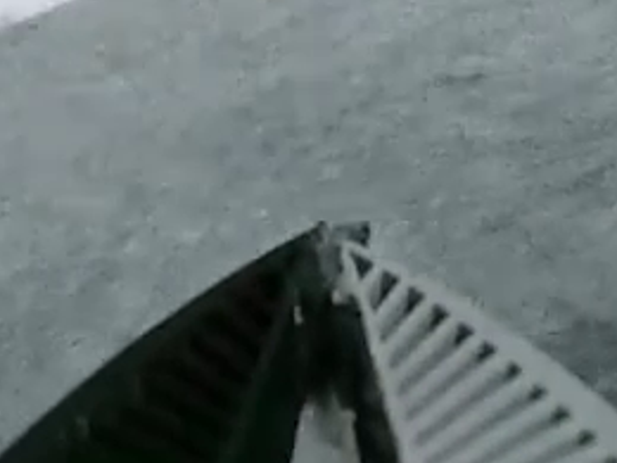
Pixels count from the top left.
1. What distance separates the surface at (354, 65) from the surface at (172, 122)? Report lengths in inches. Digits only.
2.6
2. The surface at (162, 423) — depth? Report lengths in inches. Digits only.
4.1
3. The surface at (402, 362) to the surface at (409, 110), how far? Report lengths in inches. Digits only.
8.5
